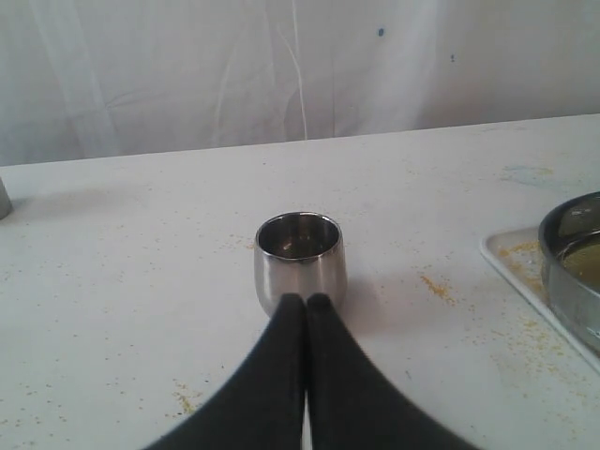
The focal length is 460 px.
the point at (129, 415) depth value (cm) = 30
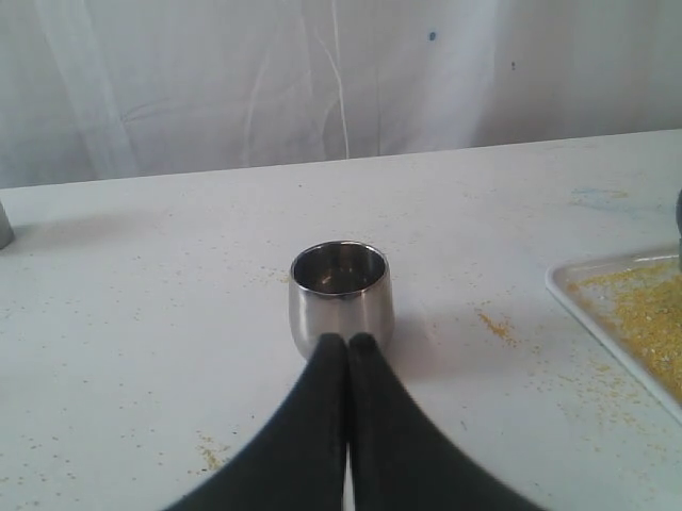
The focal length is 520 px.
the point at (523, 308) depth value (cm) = 42
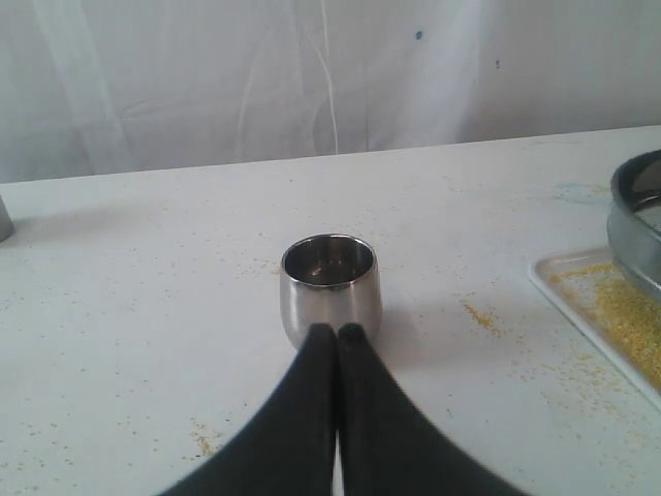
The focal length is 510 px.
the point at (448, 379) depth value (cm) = 35
